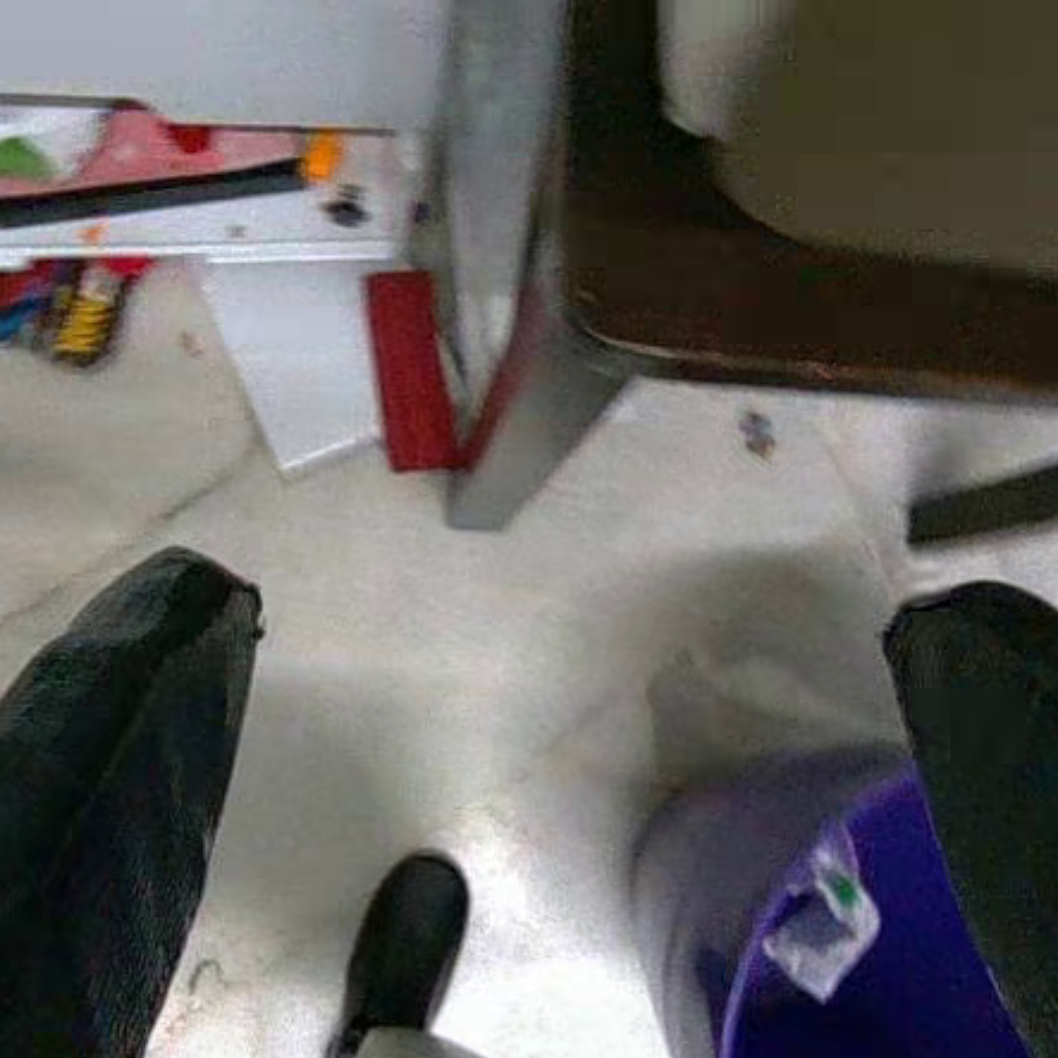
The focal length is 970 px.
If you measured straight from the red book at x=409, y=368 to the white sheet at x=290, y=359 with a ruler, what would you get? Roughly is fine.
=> About 8 cm.
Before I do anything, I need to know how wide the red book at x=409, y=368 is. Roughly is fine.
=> About 5 cm.
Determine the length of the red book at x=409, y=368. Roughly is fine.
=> About 14 cm.
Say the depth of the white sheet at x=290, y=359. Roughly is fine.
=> About 68 cm.
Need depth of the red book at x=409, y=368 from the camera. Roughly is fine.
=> About 68 cm.
